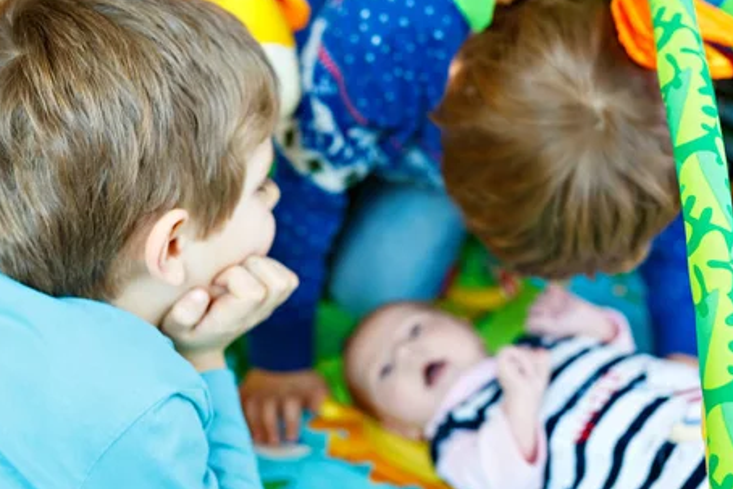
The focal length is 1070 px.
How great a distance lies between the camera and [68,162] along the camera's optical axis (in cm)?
62

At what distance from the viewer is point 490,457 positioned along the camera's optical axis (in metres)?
0.91

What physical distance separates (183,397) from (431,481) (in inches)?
15.7

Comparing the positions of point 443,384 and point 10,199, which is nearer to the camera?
point 10,199

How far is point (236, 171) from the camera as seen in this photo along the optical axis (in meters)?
0.69

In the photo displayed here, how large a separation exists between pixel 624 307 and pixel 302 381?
382mm

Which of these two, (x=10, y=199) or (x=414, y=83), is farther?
(x=414, y=83)

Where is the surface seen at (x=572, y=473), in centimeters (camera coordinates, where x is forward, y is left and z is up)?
(88, -17, -19)

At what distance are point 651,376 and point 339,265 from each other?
42 centimetres

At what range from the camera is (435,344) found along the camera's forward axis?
3.37 feet

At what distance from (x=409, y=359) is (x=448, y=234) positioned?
24 cm

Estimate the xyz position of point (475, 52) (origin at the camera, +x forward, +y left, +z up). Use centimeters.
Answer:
(84, -9, 15)

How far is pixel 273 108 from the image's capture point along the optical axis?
2.35ft

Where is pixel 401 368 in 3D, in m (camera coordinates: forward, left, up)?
(1.02, -0.03, -0.12)

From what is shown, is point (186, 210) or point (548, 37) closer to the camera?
point (186, 210)

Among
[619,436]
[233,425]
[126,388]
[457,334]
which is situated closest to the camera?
[126,388]

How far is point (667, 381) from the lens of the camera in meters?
0.92

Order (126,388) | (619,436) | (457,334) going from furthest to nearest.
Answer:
1. (457,334)
2. (619,436)
3. (126,388)

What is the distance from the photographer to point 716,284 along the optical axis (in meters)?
0.56

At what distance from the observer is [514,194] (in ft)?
2.68

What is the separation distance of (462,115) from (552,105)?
0.25ft

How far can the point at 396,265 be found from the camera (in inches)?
47.0

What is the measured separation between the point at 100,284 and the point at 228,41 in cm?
17
